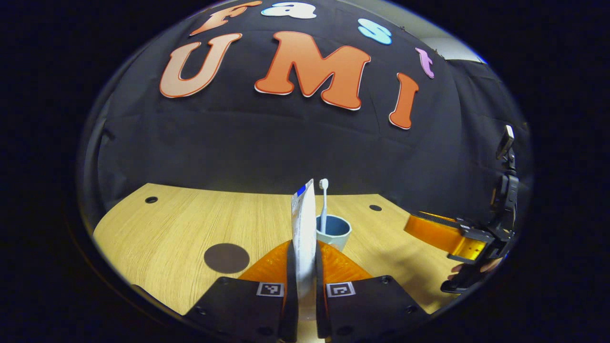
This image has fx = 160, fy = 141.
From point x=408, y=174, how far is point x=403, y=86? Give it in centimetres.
57.4 cm
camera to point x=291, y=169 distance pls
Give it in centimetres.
58.4 cm
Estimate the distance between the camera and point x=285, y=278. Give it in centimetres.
7.4 cm
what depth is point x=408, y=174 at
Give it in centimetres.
77.7 cm
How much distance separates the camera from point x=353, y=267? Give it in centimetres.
8.3 cm
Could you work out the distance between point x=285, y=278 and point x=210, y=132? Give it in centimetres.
53.6 cm
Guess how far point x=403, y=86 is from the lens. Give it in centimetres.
50.6 cm
